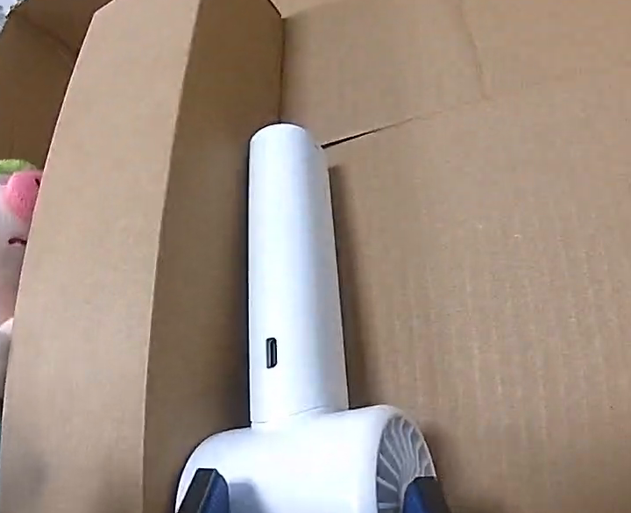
- The white handheld fan located at x=296, y=352 — depth (inches)?
- About 5.8 in.
- please estimate depth for the cardboard box located at x=616, y=229
In inches, please.
- About 6.3 in.
- How far does the surface at x=311, y=311 lie from the point of view of this shot (inches)?
- About 6.1 in.
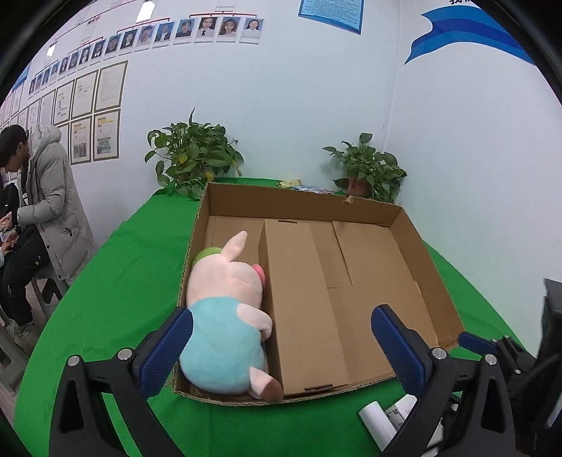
- The surface at x=197, y=223 — depth (inches)?
- About 13.0 in.
- please estimate depth for the cardboard divider located at x=299, y=299
In inches, please.
- About 10.8 in.
- How far does the surface at x=279, y=128 lie from the point of view of this shot (inches)?
- About 42.5 in.
